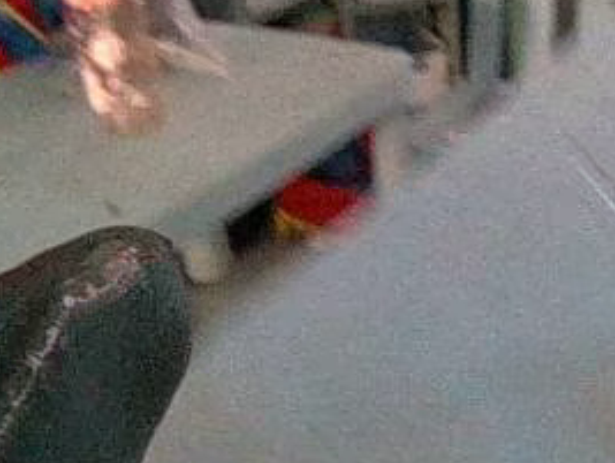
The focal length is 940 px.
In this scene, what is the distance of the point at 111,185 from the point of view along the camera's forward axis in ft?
3.119

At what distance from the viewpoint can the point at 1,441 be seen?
6.7 cm

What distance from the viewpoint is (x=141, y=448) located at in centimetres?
9.5

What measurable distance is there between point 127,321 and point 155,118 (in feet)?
3.264

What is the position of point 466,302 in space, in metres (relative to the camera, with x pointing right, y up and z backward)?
(0.035, -0.016, -0.205)

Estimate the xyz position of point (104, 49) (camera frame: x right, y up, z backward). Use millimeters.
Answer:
(-209, 189, -1007)

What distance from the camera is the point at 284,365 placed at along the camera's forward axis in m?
0.195

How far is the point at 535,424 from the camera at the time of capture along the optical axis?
16.7 cm

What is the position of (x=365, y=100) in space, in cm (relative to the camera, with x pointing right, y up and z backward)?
(6.9, 15.4, -110.8)

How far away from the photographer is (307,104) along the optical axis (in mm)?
1078

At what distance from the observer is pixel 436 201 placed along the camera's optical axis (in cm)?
25.0

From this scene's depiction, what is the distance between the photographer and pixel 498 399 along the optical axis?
0.175 m

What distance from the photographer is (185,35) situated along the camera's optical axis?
4.101ft
